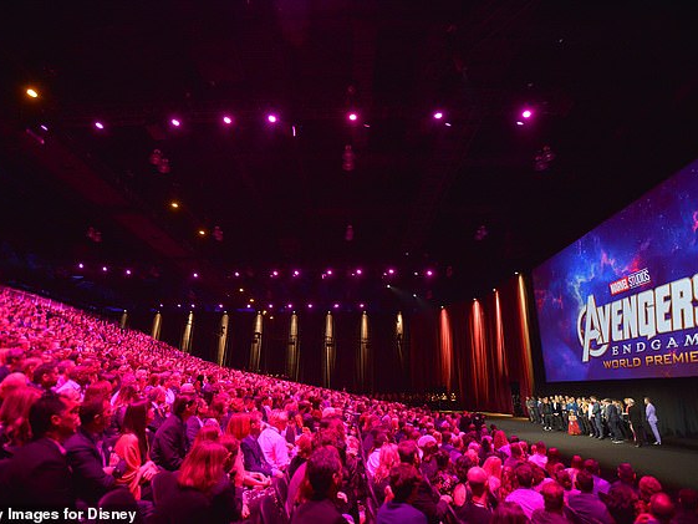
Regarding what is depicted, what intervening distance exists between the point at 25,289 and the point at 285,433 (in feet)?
66.7

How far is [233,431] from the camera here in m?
4.11

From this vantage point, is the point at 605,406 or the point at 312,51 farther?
the point at 605,406

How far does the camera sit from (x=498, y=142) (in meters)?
10.0

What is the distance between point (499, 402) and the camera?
58.5ft

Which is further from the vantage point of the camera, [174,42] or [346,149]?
[346,149]

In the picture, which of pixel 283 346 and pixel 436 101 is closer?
pixel 436 101

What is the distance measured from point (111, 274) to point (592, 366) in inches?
856

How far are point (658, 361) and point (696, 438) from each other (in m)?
1.79

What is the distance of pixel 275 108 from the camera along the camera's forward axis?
8.16 metres

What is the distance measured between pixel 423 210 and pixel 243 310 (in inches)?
755

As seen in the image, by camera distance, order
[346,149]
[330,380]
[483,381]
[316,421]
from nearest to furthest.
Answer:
[316,421] → [346,149] → [483,381] → [330,380]

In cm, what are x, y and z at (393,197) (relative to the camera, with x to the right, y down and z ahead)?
(142, -207, 1310)

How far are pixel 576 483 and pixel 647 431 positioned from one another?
26.9 ft

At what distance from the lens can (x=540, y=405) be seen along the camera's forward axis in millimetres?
13514

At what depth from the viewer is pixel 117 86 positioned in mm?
8629

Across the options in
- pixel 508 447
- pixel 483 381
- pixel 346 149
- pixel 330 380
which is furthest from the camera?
pixel 330 380

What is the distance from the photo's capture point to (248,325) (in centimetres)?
2798

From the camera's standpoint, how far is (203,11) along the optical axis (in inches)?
255

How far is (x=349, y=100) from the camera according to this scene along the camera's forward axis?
788 cm

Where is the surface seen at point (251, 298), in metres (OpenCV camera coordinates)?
(-5.90, 2.19, 24.59)

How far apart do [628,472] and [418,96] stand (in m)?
6.84

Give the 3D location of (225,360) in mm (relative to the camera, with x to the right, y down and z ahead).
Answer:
(-8321, 6631, 27304)
